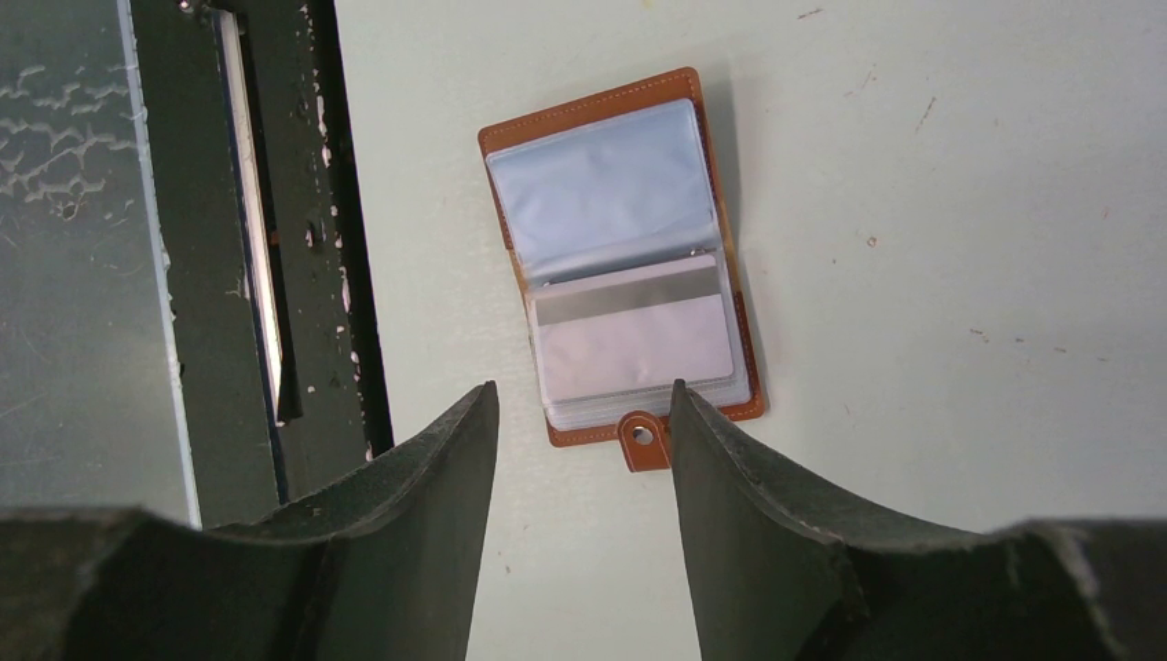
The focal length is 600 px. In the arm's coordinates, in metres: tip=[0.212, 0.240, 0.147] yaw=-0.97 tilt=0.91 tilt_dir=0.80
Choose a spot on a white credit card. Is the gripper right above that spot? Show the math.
White credit card: at (629, 329)
Spot straight below the gripper: (648, 367)
Gap right in the image ≈ -0.009 m
Gap up in the image ≈ 0.017 m
Image right, in the arm's axes = (cos(yaw), sin(yaw)) = (cos(-0.97), sin(-0.97)) = (0.565, -0.825)
Image up, in the arm's axes = (-sin(yaw), cos(yaw)) = (0.825, 0.565)
Move = gap right × image right + gap up × image up = -0.009 × (0.565, -0.825) + 0.017 × (0.825, 0.565) = (0.009, 0.017) m
New position = tip + move = (0.212, 0.240) + (0.009, 0.017) = (0.221, 0.257) m
Length of the move = √(0.009² + 0.017²) = 0.019 m
Lined up (within 0.02 m)? 0.019 < 0.02, so yes
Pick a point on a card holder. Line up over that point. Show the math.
Card holder: at (602, 171)
Spot straight below the gripper: (648, 367)
Gap right in the image ≈ -0.020 m
Gap up in the image ≈ 0.086 m
Image right, in the arm's axes = (cos(yaw), sin(yaw)) = (cos(-0.97), sin(-0.97)) = (0.565, -0.825)
Image up, in the arm's axes = (-sin(yaw), cos(yaw)) = (0.825, 0.565)
Move = gap right × image right + gap up × image up = -0.020 × (0.565, -0.825) + 0.086 × (0.825, 0.565) = (0.060, 0.065) m
New position = tip + move = (0.212, 0.240) + (0.060, 0.065) = (0.272, 0.305) m
Length of the move = √(0.060² + 0.065²) = 0.088 m
Already lined up (within 0.02 m)? 0.088 ≥ 0.02, so no
